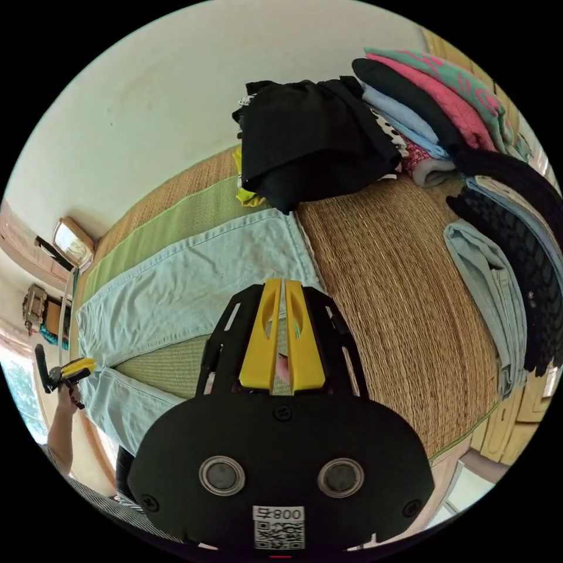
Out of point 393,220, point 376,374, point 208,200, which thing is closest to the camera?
point 376,374

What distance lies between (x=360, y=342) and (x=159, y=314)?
0.340 metres

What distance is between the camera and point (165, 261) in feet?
1.008

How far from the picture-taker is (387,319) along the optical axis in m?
0.178

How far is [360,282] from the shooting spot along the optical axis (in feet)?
0.668

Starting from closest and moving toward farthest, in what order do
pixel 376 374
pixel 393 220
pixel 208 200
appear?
pixel 376 374, pixel 393 220, pixel 208 200

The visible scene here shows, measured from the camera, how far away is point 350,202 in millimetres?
254

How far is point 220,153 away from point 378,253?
598mm

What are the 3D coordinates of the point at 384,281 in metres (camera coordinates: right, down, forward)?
(0.141, -0.005, 0.196)

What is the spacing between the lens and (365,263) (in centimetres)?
21.2

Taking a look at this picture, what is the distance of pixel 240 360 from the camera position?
0.214 ft

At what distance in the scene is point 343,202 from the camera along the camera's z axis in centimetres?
25.7

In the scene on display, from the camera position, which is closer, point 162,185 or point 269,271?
point 269,271

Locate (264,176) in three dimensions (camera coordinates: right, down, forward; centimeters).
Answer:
(-1.8, -11.9, 15.6)

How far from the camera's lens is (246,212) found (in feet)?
0.973

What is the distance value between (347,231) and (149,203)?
2.252ft

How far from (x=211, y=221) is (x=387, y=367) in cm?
39.6

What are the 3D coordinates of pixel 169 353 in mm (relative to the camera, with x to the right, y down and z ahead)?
(-191, 118, 229)

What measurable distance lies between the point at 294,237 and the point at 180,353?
26.4 centimetres

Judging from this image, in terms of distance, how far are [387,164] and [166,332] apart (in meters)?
0.445

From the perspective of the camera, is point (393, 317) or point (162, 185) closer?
point (393, 317)

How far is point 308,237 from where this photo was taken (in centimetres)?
24.5
